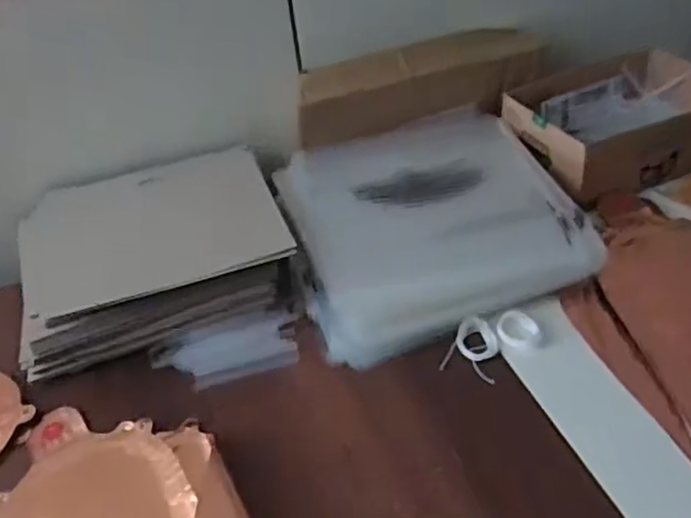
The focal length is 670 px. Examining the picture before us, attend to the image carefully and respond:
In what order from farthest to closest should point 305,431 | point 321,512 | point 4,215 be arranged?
1. point 4,215
2. point 305,431
3. point 321,512

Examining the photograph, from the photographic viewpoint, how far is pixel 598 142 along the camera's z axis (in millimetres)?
612

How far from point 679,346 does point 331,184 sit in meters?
0.307

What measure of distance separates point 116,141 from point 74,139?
0.038 m

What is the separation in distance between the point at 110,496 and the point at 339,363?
179 mm

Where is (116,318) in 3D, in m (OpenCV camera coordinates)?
(-0.176, 0.045, 0.518)

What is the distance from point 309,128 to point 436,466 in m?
0.330

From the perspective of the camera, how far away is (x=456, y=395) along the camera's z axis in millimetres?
476

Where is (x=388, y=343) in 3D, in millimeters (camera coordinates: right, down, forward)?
(32, 64, 509)

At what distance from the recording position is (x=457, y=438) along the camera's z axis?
449 mm

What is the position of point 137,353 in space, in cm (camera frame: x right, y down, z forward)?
(-16.1, 7.3, 52.3)

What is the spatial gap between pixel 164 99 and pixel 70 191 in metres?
0.122

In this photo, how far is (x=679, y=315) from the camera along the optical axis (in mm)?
498

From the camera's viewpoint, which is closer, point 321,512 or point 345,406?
point 321,512

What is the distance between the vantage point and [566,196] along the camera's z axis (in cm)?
56.8

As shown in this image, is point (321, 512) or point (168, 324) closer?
point (321, 512)

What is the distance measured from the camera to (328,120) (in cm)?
62.6

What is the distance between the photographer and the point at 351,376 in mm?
497

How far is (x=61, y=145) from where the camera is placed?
62.9cm

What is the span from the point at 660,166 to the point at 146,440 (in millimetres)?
495

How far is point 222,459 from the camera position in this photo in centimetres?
43.2

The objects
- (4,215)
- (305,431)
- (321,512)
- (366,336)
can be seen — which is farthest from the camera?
(4,215)

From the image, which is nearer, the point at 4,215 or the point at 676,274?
the point at 676,274
